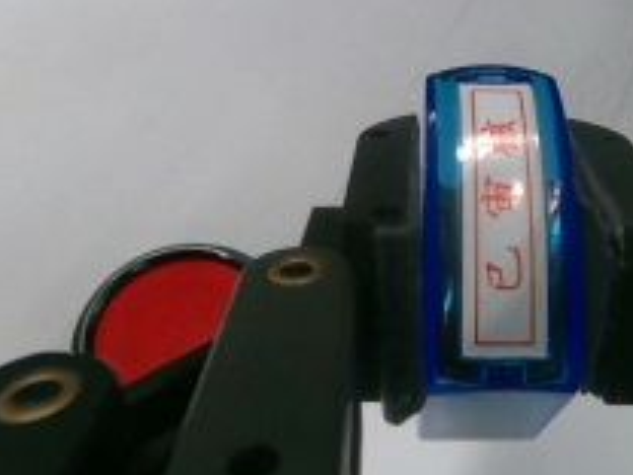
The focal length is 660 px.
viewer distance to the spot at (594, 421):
21.3 cm
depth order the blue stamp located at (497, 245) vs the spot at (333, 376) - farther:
the blue stamp located at (497, 245)
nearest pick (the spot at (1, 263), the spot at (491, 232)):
the spot at (491, 232)
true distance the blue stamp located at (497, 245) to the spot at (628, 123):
23.4 cm
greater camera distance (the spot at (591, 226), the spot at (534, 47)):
the spot at (534, 47)
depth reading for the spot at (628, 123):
28.7 cm
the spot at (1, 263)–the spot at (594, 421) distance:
21.5 cm
